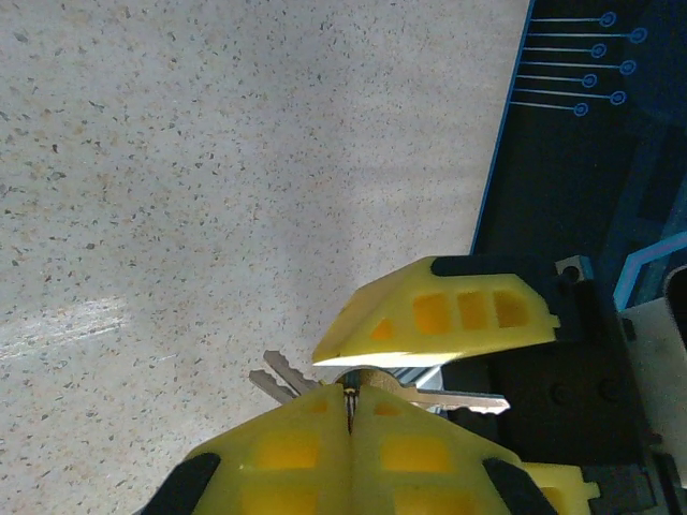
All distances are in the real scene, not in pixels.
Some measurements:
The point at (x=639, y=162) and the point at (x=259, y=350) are 0.533 metres apart.
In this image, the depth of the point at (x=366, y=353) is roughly 0.101 metres.
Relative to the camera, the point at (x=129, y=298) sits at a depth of 0.228 metres.
